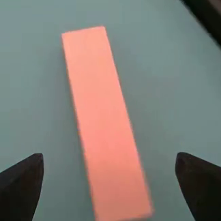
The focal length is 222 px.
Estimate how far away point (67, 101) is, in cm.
15.2
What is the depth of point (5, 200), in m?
0.068
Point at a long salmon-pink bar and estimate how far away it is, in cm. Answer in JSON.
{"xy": [107, 123], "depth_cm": 13.0}
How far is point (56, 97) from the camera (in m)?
0.153
